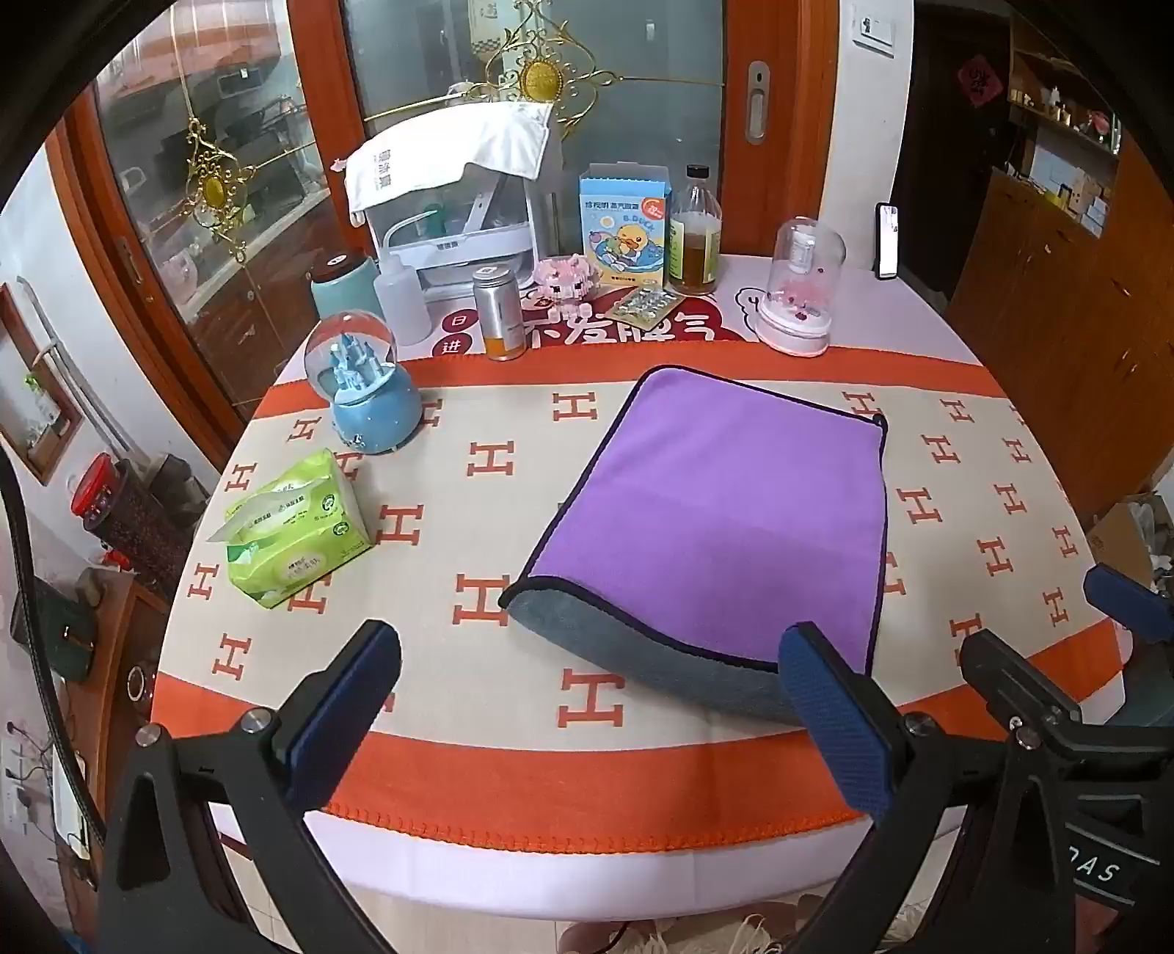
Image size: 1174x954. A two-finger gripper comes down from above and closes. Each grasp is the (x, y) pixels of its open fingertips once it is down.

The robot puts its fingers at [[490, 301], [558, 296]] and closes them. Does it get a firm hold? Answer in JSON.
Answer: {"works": false, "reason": "finger_hits_object"}

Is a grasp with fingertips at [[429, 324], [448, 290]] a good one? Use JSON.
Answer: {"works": false, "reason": "misses"}

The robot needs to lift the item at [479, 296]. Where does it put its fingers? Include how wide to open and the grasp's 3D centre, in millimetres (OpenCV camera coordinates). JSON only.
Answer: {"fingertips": [[467, 302], [527, 289]], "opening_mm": 72, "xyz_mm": [-102, -236, 487]}

